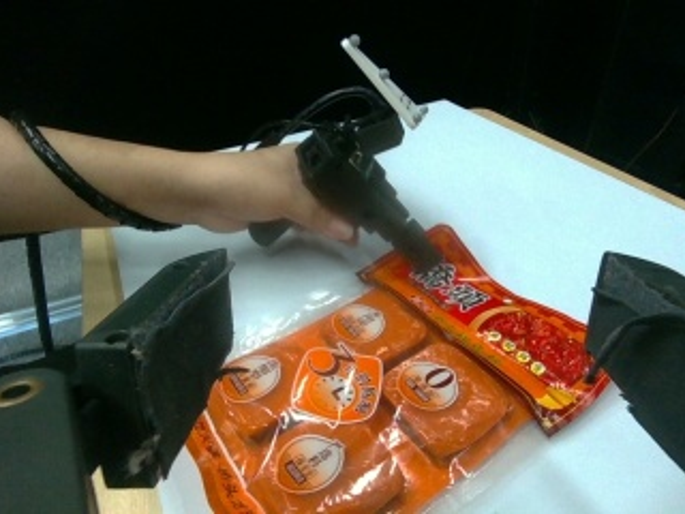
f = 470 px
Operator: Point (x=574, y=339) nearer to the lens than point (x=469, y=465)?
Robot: nope
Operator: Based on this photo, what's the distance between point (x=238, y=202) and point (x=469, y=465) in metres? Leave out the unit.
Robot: 0.229
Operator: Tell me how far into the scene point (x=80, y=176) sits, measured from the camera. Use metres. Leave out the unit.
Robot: 0.325
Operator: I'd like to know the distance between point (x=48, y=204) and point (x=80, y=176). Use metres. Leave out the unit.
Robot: 0.032
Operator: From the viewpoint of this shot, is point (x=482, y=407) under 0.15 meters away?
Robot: nope
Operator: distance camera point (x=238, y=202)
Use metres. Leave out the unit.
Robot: 0.339
